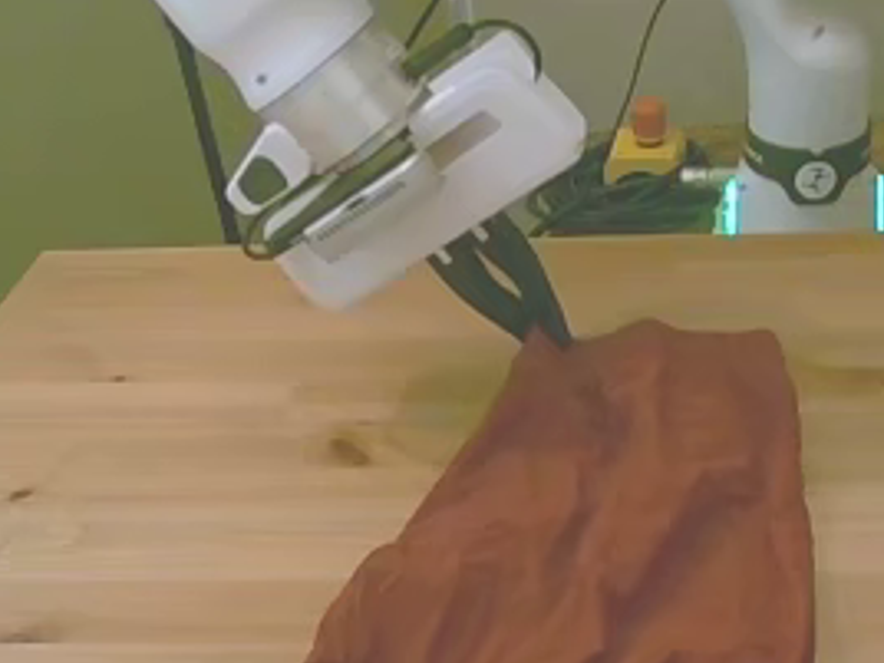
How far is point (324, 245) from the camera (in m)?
0.765
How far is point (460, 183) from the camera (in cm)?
73.2
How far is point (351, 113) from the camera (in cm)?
69.1
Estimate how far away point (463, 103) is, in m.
0.705
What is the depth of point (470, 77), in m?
0.697
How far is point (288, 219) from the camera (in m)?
0.752
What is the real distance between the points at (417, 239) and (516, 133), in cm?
9.2
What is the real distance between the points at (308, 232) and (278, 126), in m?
0.082
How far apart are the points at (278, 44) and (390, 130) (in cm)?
7.5
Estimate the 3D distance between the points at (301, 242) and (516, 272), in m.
0.127
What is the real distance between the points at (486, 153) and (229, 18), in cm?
15.0
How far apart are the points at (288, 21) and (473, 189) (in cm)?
13.4
